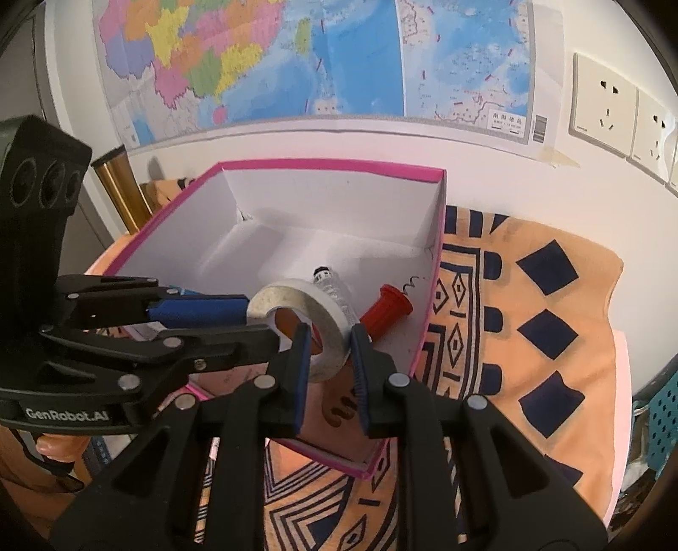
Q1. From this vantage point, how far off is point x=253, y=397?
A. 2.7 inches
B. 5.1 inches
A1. A

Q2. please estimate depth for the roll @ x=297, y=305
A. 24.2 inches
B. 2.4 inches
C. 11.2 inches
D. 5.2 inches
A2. D

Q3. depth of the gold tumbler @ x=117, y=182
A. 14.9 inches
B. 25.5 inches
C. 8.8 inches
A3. A

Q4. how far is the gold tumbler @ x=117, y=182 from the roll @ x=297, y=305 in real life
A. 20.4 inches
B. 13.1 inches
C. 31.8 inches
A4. A

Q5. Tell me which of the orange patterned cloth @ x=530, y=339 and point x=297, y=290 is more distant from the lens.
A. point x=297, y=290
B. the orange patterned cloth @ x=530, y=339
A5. B

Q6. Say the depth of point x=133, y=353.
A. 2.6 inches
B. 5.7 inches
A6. A

